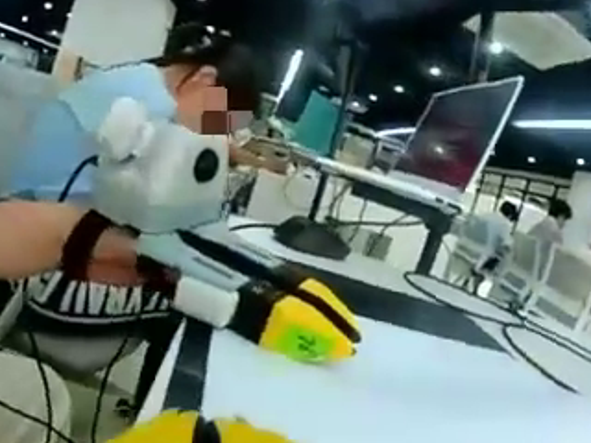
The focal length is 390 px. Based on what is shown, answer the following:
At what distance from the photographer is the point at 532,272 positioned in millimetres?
2801

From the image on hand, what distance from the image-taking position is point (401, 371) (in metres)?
0.228

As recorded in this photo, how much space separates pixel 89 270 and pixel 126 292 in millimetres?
476

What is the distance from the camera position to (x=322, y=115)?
1.682 m

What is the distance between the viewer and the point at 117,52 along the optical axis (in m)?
3.893

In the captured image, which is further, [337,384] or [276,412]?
[337,384]

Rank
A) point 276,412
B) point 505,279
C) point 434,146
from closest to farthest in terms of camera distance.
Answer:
point 276,412
point 434,146
point 505,279

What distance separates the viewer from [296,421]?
5.63 inches

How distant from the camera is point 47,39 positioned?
4.813 metres

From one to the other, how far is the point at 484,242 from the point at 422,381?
431.1cm

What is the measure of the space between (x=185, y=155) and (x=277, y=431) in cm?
15.5

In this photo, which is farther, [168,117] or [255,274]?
[168,117]

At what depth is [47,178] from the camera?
2.058 feet

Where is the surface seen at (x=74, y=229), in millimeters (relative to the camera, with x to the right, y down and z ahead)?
(-145, 5, 228)

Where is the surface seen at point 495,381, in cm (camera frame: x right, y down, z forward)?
(16.9, 12.3, 26.5)

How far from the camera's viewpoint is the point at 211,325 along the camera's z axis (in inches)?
7.91

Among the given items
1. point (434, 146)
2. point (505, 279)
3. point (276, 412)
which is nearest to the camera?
point (276, 412)

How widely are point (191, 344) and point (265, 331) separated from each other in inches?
1.53

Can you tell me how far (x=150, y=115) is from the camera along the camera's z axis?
0.218 m

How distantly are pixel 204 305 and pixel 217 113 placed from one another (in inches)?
25.64

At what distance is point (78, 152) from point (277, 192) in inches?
55.83

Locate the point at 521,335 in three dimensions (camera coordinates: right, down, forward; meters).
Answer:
(0.318, 0.145, 0.450)

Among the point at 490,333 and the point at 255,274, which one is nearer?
the point at 255,274
